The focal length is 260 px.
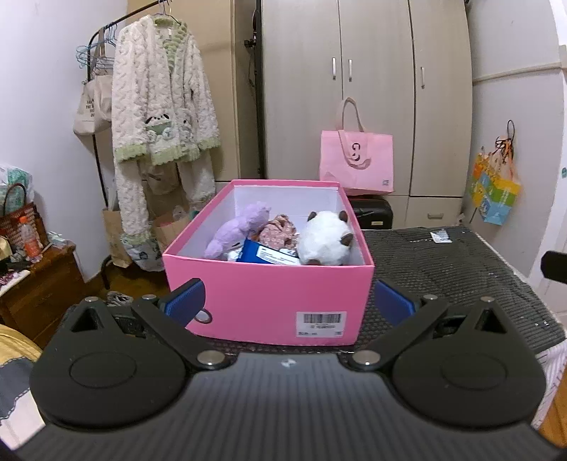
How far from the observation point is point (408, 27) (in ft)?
2.95

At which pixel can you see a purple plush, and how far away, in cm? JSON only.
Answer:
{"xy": [241, 228], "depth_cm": 36.8}

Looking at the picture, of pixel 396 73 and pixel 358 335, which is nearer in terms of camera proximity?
pixel 358 335

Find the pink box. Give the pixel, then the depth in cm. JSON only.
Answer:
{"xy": [269, 294], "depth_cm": 23.9}

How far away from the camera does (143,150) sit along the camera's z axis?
814 millimetres

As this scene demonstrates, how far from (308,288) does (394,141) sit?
3.617ft

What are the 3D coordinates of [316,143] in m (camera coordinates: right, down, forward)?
(0.135, -0.343, 1.162)

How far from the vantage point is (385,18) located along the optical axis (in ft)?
2.94

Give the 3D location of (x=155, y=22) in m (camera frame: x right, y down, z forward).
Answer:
(-0.532, -0.800, 0.749)

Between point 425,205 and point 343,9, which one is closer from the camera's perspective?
point 343,9

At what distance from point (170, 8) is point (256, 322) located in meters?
1.61

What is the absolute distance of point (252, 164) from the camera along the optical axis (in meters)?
1.46

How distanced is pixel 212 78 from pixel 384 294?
53.46 inches

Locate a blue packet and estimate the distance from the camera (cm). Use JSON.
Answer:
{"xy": [264, 255], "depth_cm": 34.1}

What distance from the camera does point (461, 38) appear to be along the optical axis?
34.20 inches

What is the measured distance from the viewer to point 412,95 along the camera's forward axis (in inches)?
40.73

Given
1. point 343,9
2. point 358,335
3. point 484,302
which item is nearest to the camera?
point 484,302

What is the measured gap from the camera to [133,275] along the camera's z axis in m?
1.44

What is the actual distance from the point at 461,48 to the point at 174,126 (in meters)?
1.42

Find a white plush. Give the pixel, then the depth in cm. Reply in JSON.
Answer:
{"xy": [326, 239], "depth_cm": 32.6}

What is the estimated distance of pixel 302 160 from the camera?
1.20m
